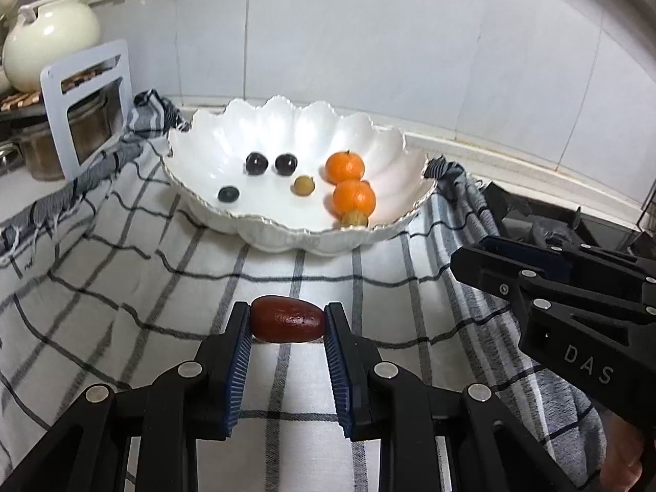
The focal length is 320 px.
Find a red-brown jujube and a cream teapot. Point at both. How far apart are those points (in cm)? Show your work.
Red-brown jujube: at (287, 319), depth ≈ 11.4 cm
Cream teapot: at (51, 37), depth ≈ 25.2 cm
Gap across the image ≈ 40.5 cm
Depth gap = 25.2 − 11.4 = 13.8 cm
Distance = √(gap across the image² + depth gap²) = √(40.5² + 13.8²) = 42.8 cm
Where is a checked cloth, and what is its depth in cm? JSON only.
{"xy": [87, 293], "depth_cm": 23.3}
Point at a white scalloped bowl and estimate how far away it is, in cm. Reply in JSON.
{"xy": [393, 149], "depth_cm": 37.1}
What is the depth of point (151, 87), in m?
0.44
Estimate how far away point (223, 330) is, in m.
0.22
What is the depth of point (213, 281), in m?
0.26
